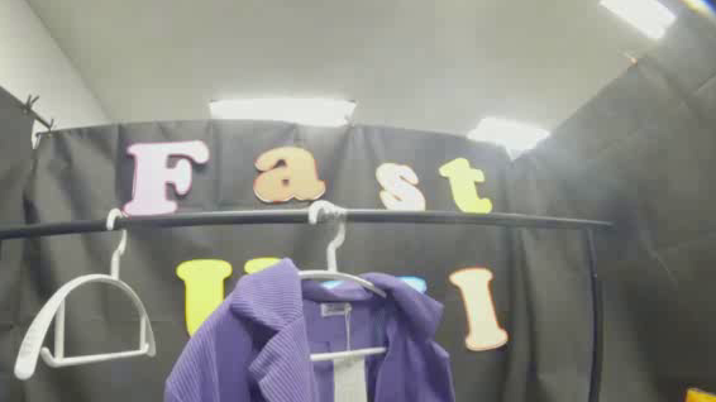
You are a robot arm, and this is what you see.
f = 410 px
Question: Would the spot at pixel (262, 79) be more than 5 metres from the camera in this shot?
Answer: No.

Question: Distance, the spot at pixel (280, 190) to the spot at pixel (71, 137), in m?
Answer: approx 0.84 metres

Question: So how far away from us is the spot at pixel (253, 235) in this picture, in m?
Answer: About 1.16 metres from the camera.

Question: hey which is further back, the spot at pixel (71, 137) or the spot at pixel (434, 27)
Answer: Looks like the spot at pixel (434, 27).

Question: How far is the spot at pixel (414, 144) from where the picture was taken, in m?
Answer: About 1.56 metres from the camera.

Question: Check: the spot at pixel (63, 397) nearer than 0.4 metres to camera?
Answer: No.

